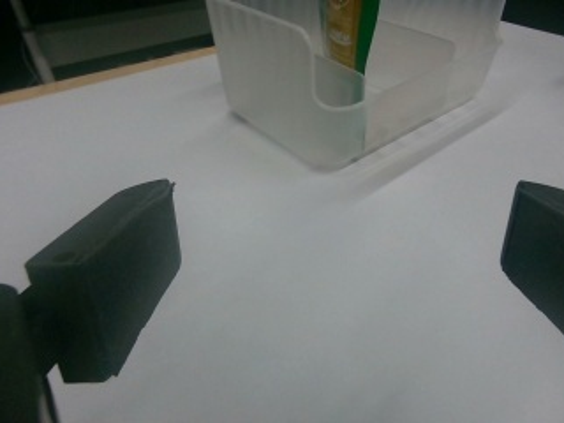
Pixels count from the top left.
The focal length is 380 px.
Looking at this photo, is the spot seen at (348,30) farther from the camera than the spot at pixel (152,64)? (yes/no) no
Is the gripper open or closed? It is open.
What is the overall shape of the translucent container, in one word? Rectangular
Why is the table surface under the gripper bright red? The table surface isn't red; it is white.
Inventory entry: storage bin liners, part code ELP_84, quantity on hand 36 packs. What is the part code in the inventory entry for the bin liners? ELP_84
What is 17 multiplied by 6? 17 multiplied by 6 is 102.
